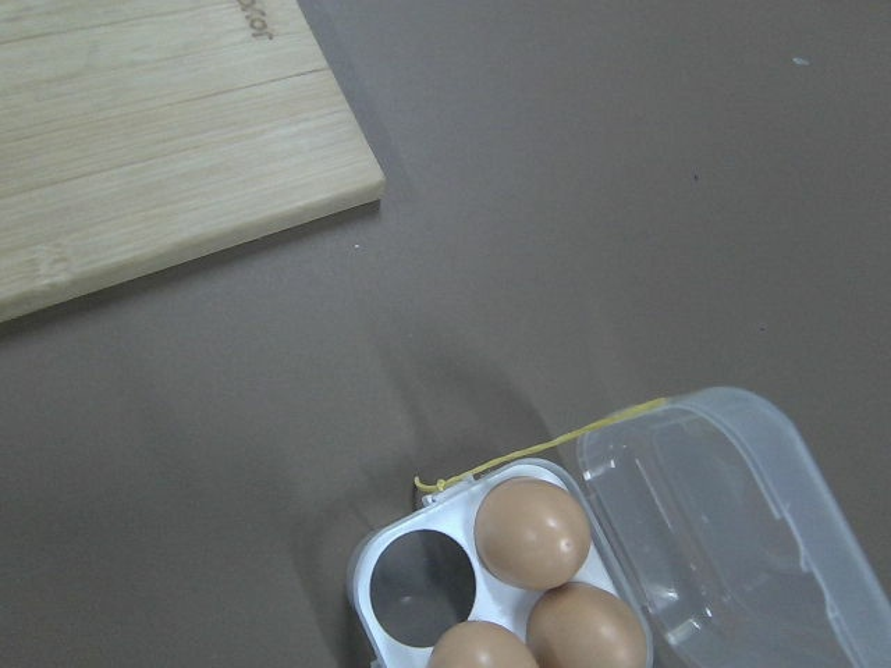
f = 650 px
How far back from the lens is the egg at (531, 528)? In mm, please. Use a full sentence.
The egg at (531, 528) sits 239mm from the camera.
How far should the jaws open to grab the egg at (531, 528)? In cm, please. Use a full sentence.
The egg at (531, 528) is roughly 4.4cm across.
